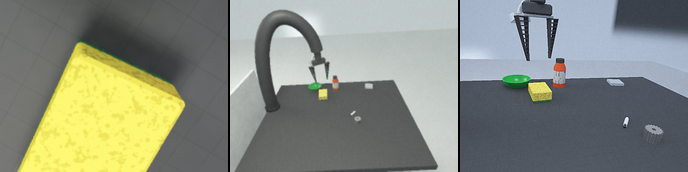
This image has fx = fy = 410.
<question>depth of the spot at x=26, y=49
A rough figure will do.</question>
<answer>Roughly 21 centimetres.</answer>
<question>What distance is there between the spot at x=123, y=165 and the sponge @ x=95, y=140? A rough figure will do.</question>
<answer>Close to 2 centimetres.</answer>
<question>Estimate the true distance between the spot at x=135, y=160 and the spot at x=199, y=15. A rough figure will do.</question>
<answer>About 8 centimetres.</answer>
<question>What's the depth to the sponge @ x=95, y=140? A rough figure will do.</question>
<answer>It's 19 centimetres away.</answer>
